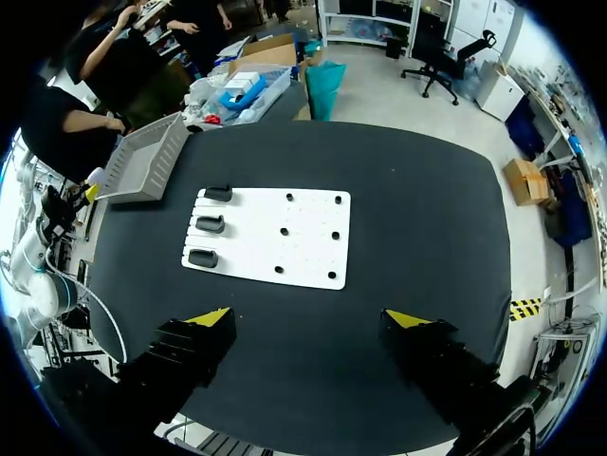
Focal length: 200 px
In the actual world, pixel column 291, row 395 is how far from pixel column 461, row 167? I need it in m.
0.558
which is nearer, the white board at column 304, row 241 or pixel column 324, row 122
white board at column 304, row 241
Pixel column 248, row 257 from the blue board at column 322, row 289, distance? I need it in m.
Not visible
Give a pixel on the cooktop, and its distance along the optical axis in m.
Not in the image
